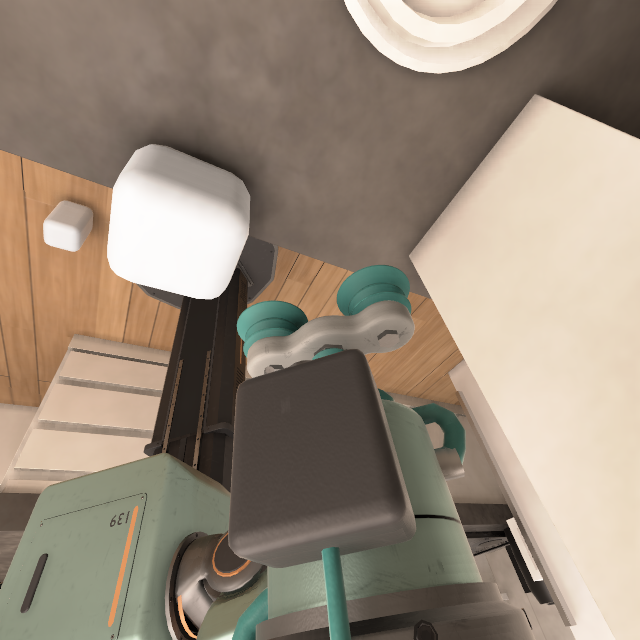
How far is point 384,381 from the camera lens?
2445mm

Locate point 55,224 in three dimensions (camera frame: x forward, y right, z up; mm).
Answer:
(1159, -900, 325)

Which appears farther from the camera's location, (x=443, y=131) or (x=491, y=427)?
(x=491, y=427)

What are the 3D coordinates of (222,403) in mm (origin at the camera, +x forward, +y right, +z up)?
(854, -245, -209)

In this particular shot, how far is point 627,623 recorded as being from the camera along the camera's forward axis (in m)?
0.223

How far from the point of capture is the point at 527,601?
2476 millimetres

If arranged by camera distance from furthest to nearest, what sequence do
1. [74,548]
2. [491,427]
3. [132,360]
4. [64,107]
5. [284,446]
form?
[491,427] > [132,360] > [74,548] > [64,107] > [284,446]

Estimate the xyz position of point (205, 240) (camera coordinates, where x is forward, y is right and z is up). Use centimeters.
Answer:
(33.4, -11.2, 7.8)

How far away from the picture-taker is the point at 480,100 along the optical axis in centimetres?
38.7

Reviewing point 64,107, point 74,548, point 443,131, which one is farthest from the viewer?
point 74,548

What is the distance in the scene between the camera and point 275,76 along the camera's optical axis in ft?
1.136

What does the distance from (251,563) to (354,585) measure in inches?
17.76

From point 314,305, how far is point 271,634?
1.760m

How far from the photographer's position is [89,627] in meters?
0.429

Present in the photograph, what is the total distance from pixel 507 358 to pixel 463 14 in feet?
1.032

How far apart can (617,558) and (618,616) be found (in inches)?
1.37

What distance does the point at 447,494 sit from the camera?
0.284 ft

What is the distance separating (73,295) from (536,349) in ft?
6.054

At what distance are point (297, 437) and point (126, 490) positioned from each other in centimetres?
61.8

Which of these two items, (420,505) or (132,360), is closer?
(420,505)

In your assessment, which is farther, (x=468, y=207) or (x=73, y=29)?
(x=468, y=207)

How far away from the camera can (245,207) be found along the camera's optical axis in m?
0.361

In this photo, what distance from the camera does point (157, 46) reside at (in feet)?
1.044
